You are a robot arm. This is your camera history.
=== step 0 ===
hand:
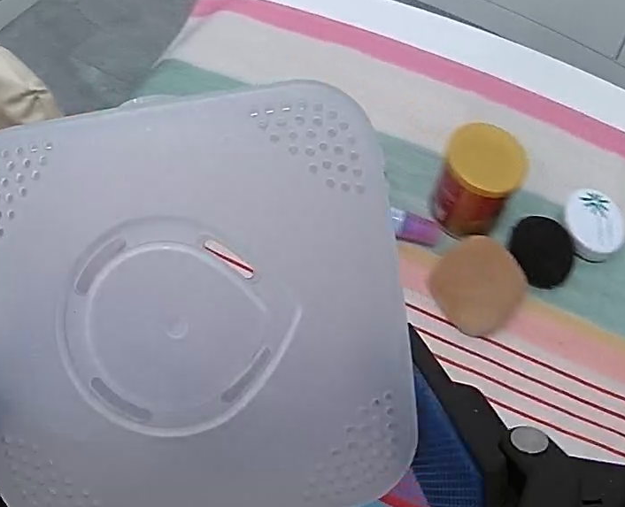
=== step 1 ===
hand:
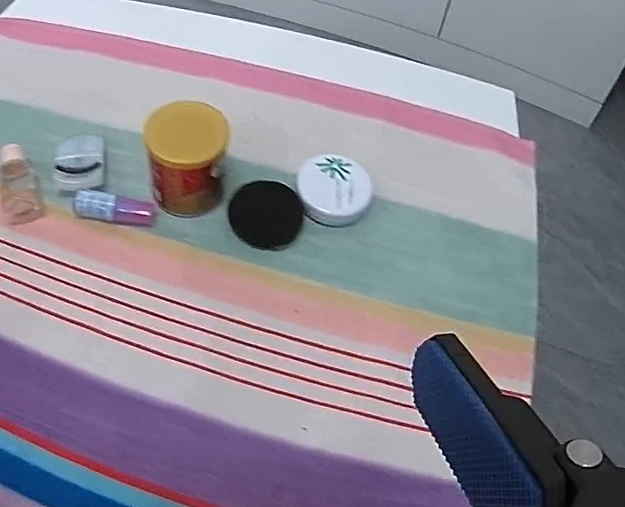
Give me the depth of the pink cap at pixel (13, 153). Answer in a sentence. Its depth is about 0.357 metres.
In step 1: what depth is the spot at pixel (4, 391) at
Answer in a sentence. I'd say 0.292 metres.
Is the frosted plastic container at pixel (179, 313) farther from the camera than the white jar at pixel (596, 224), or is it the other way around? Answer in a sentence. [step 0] The white jar is further away.
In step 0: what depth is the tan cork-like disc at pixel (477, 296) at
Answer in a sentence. Its depth is about 0.352 metres.
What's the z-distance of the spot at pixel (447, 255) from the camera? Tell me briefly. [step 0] Estimated at 0.365 metres.
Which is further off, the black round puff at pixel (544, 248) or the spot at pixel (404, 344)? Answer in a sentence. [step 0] I'd go with the black round puff at pixel (544, 248).
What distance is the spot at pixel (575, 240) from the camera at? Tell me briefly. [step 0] Depth: 0.372 metres.
